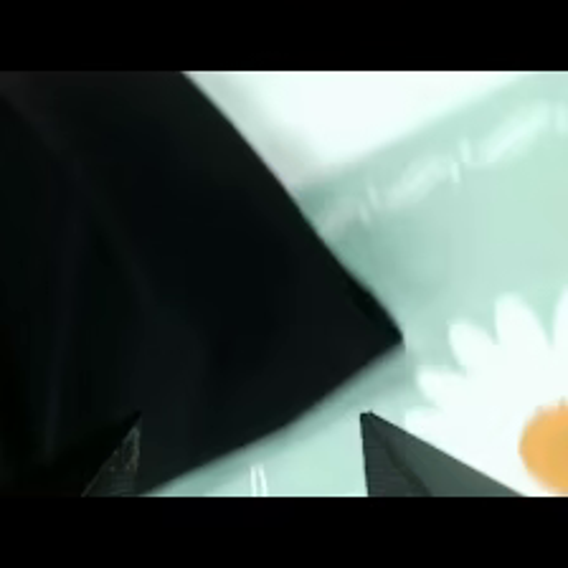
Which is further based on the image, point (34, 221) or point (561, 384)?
point (34, 221)

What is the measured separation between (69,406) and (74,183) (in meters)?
0.12

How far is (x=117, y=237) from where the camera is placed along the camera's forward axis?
265mm

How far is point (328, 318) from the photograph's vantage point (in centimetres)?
23.4

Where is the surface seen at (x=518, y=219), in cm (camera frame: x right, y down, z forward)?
(9.2, -3.2, 19.6)

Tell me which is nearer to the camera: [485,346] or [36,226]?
[485,346]

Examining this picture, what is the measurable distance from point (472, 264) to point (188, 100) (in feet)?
0.43

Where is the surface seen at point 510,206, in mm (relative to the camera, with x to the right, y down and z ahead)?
(89, -37, 197)

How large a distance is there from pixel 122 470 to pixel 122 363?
0.11 metres

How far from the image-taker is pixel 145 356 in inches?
10.80

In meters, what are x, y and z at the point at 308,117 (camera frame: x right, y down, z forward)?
(0.024, -0.078, 0.229)

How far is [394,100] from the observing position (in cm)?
21.0

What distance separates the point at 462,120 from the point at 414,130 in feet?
0.05

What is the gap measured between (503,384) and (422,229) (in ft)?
0.20

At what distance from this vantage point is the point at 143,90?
249 millimetres

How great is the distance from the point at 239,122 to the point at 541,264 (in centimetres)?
12.9

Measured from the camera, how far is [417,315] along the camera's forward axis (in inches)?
8.62

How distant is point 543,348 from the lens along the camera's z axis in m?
0.20

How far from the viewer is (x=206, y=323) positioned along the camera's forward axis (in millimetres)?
257

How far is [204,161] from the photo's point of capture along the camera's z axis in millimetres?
244
